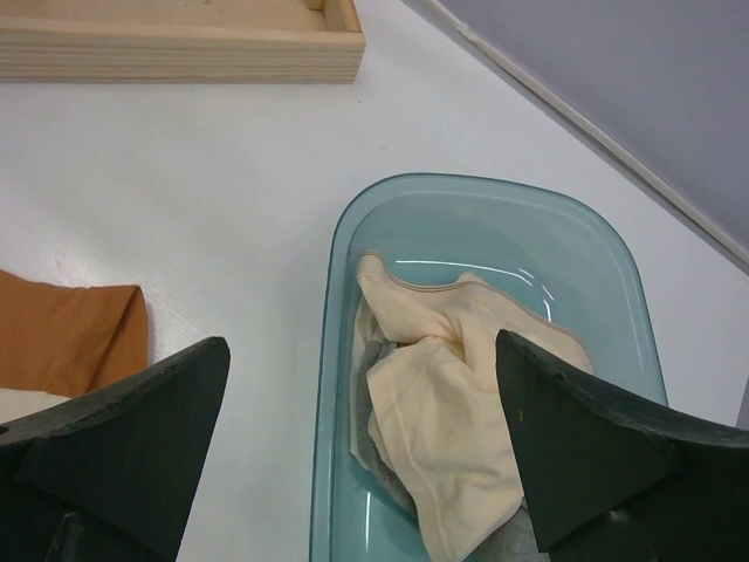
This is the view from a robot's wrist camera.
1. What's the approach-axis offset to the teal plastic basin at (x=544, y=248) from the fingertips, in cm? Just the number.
20.2
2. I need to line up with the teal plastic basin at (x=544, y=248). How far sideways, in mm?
right by 153
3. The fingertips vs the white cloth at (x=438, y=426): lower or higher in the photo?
Higher
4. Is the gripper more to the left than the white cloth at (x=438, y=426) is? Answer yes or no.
Yes
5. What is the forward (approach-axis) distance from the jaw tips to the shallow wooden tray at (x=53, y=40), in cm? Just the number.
30.0
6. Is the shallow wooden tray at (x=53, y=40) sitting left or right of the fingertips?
left
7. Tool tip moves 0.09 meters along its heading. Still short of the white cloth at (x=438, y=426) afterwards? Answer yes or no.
No
